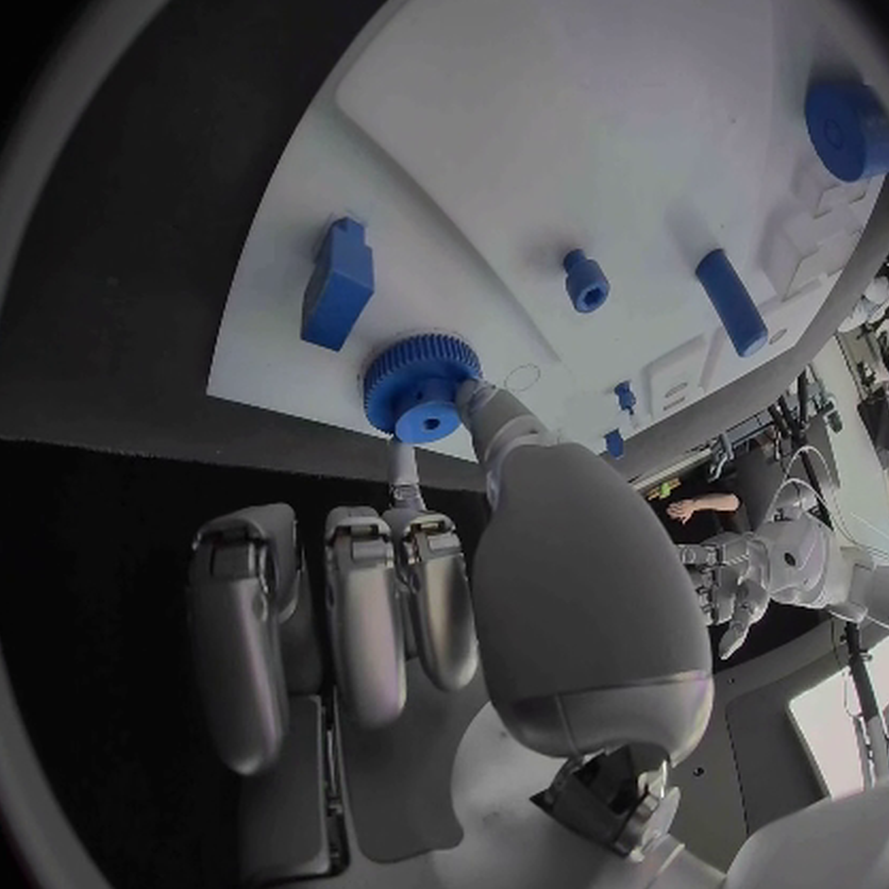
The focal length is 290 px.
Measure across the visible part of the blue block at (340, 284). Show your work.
Physical size: about 3.1 cm
Edges: (323, 347), (358, 223)
Size in the image = sqrt((358 - 323)^2 + (347 - 223)^2) = 129 px
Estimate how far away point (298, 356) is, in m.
0.098
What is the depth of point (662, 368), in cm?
18.3
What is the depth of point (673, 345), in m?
0.168
